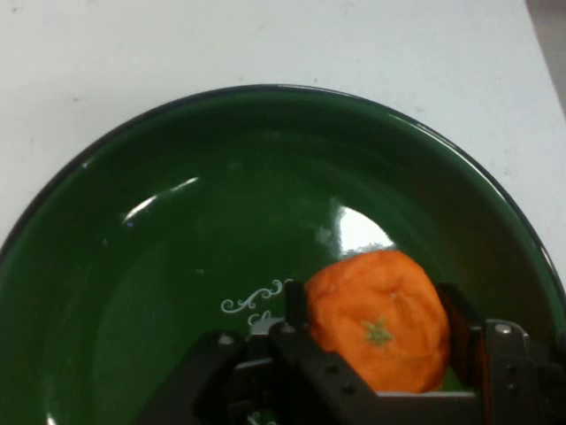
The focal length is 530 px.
Query: Estimate how far the surface at (x=34, y=394) lies from the green plate near (x=178, y=293) in the physical scene. In centimetres, please. A rough figure will do.
Result: About 7 centimeters
Query: How far into the scene is the green plate near (x=178, y=293), counting from the camera, in centimetres? A rough figure will do.
Result: About 23 centimeters
Query: Please tell me the depth of the surface at (x=130, y=307) as seen from the camera. In centimetres, please. A rough figure will do.
Result: About 23 centimeters
Query: What is the distance between the camera and the surface at (x=82, y=289), in centimetres? A rough figure will do.
Result: About 22 centimeters
Query: Please report the distance between the lens and the surface at (x=25, y=282). In centimetres, please. A rough figure will do.
Result: About 21 centimeters
Query: Tell me the distance between the surface at (x=130, y=307) and the surface at (x=107, y=303). In centimetres, please. A rough figure will do.
Result: About 1 centimeter
Query: How far is the surface at (x=90, y=34) beyond the surface at (x=34, y=394) as seen from the camera, in centimetres? A rough figure will do.
Result: About 6 centimeters
